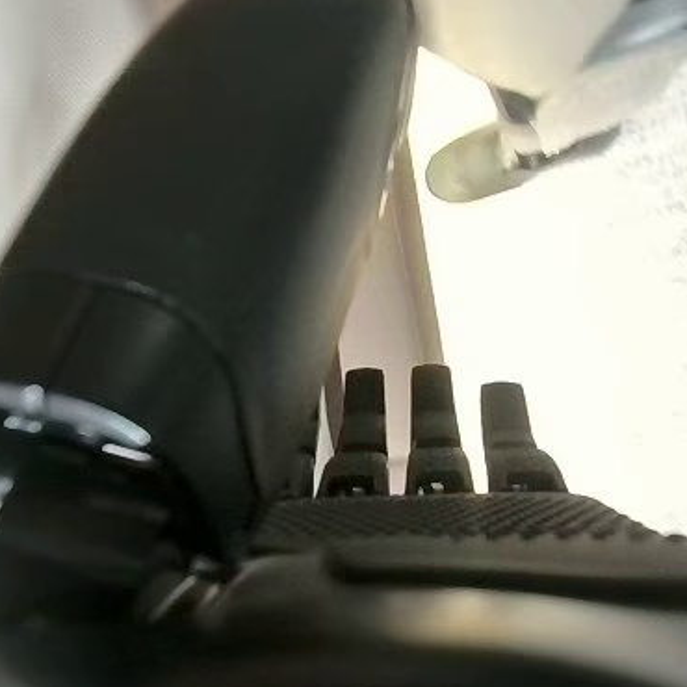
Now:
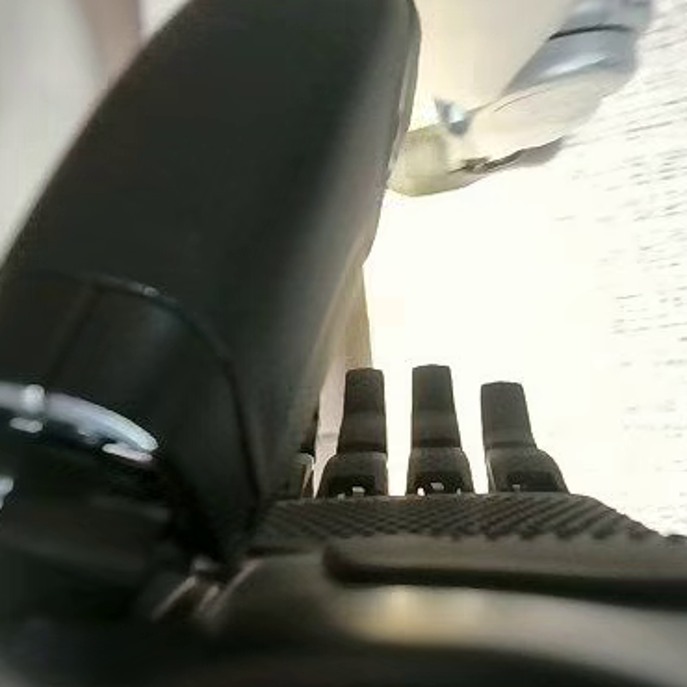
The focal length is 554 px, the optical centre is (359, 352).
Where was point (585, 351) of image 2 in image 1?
[663, 345]
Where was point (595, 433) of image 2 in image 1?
[680, 432]
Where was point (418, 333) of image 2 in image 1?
[477, 340]
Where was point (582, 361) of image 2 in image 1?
[660, 355]
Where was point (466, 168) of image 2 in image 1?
[522, 165]
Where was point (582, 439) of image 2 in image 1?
[666, 439]
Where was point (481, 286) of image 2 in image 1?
[543, 285]
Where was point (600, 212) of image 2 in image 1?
[668, 196]
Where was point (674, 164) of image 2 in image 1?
out of view
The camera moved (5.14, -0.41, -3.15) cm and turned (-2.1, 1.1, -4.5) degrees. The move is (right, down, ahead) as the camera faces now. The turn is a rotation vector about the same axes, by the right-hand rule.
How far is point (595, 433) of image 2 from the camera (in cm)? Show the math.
Same point in image 1: (680, 432)
Lens distortion: small
Without the rotation = (680, 432) rotated by (2.1, -1.1, 4.5) degrees = (658, 435)
Parallax in x = 658 − 595 = 63 px
Pixels from centre = 658 − 359 = 299 px
Depth = (focal length × move right − pixels from centre × move ahead) ÷ parallax = (554 × 5.14 − 299 × (-3.15)) ÷ 63 = (2847.56 − (-941.85)) ÷ 63 = 3789.41 ÷ 63 = 60.1 cm
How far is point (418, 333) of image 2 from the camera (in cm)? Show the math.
Same point in image 1: (477, 340)
Lens distortion: small
Without the rotation = (477, 340) rotated by (2.1, -1.1, 4.5) degrees = (467, 329)
Parallax in x = 467 − 418 = 49 px
Pixels from centre = 467 − 359 = 108 px
Depth = (focal length × move right − pixels from centre × move ahead) ÷ parallax = (554 × 5.14 − 108 × (-3.15)) ÷ 49 = (2847.56 − (-340.2)) ÷ 49 = 3187.76 ÷ 49 = 65.1 cm
